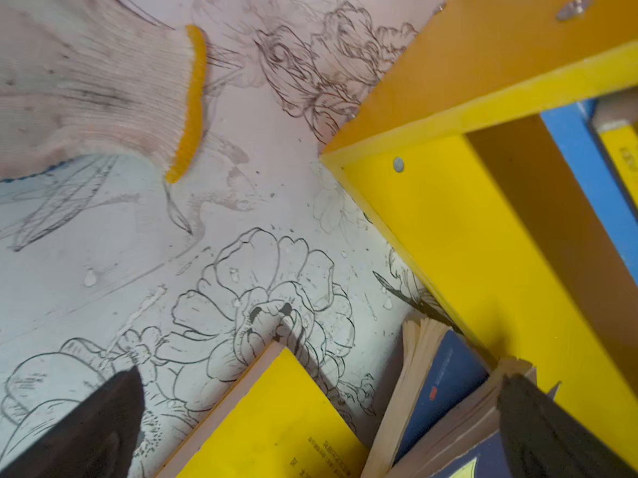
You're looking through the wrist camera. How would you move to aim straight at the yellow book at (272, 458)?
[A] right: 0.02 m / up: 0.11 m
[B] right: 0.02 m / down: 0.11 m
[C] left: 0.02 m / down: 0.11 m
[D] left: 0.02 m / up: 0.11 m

C

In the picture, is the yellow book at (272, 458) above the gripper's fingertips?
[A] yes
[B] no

B

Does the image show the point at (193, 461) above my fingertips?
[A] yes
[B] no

B

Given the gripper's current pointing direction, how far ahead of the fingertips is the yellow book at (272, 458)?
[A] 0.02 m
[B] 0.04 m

B

